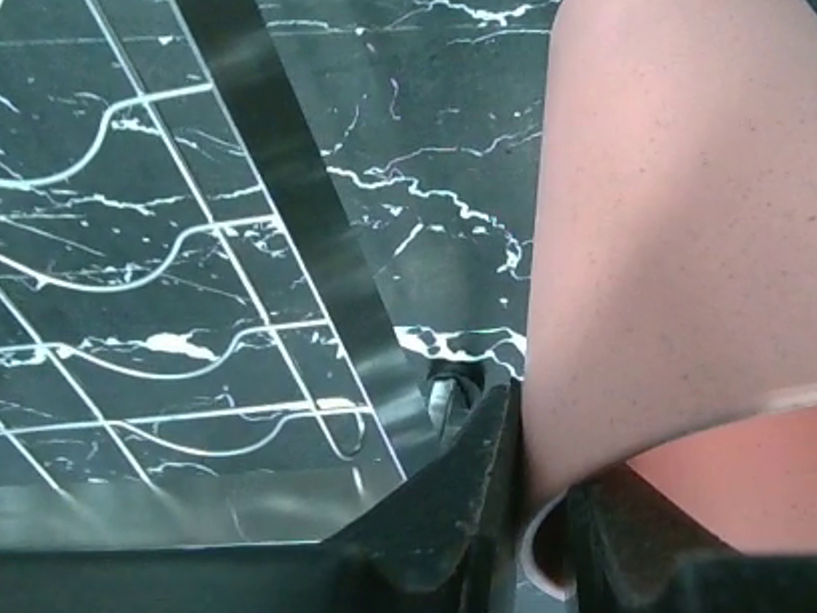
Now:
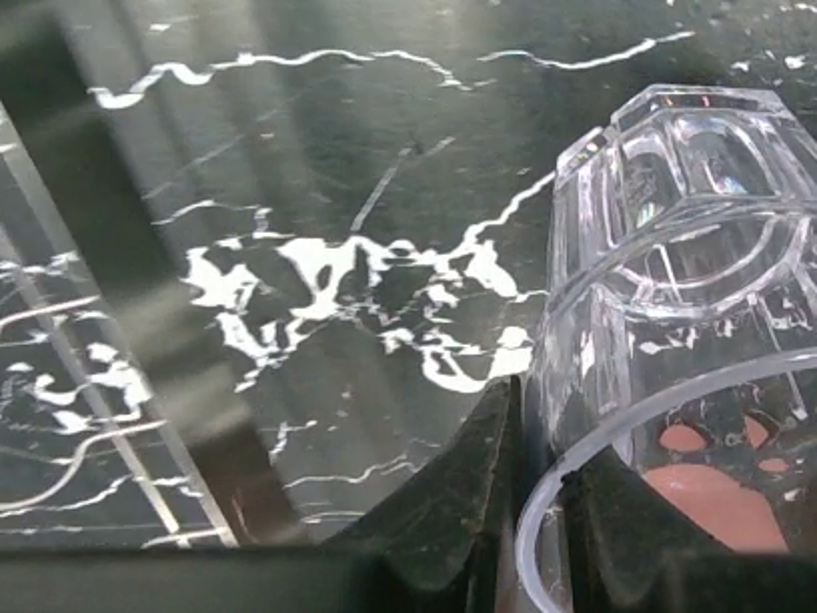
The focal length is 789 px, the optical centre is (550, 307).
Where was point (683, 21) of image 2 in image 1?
out of view
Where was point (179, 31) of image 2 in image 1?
out of view
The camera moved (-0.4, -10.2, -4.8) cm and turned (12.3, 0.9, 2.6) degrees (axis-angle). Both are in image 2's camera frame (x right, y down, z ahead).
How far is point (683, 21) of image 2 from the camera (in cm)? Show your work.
Match in image 1: out of view, so can't triangulate
Depth by eye: about 19.6 cm
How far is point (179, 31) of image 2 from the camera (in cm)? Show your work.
Match in image 1: out of view, so can't triangulate
Depth by eye: about 20.1 cm
